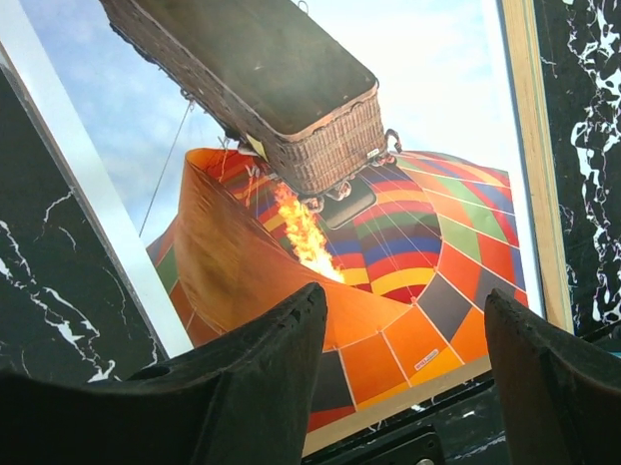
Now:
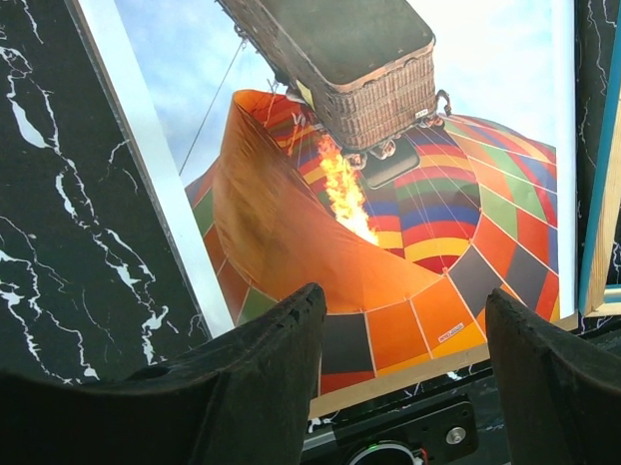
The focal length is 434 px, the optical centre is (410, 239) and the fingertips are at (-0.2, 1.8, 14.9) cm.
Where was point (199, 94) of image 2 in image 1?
[151, 157]
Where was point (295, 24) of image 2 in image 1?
[239, 82]
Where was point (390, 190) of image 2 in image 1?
[350, 228]
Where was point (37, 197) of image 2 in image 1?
out of view
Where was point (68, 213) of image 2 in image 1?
[2, 274]
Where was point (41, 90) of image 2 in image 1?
out of view
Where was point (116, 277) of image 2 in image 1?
[57, 336]
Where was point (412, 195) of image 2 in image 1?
[373, 231]
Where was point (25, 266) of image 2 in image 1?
out of view
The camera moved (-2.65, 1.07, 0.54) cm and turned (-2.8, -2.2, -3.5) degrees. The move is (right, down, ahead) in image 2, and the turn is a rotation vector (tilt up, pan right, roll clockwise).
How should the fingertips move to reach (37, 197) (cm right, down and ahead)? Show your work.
Match in image 1: out of view, so can't triangulate
Depth by eye ≈ 25.4 cm
Right of the camera ≈ -22.3 cm
Down from the camera ≈ -2.5 cm
Offset = (right, down, depth) - fingertips = (-22.3, -2.5, 25.4) - (-0.2, 1.8, 14.9) = (-22.1, -4.3, 10.5) cm
Between the fingers? no
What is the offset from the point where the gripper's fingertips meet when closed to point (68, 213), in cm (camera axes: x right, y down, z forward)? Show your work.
Match in image 1: (2, 274)
Lens distortion: small
Corrected for the turn = (2, 274) rotated by (2.8, 2.2, 3.5) degrees = (32, 228)
Shift in x = 32 - 68 = -36 px
Pixels from centre = 32 - 410 = -378 px
Depth = (focal length · move right - pixels from centre · move ahead) / shift = (434 · (-2.65) - (-378) · 0.54) / (-36) = (-1150.1 - (-204.12)) / (-36) = -945.98 / (-36) = 26.3 cm
Right of the camera ≈ -21.1 cm
Down from the camera ≈ -1.6 cm
Offset = (right, down, depth) - fingertips = (-21.1, -1.6, 26.3) - (-0.2, 1.8, 14.9) = (-20.9, -3.4, 11.4) cm
Between the fingers? no
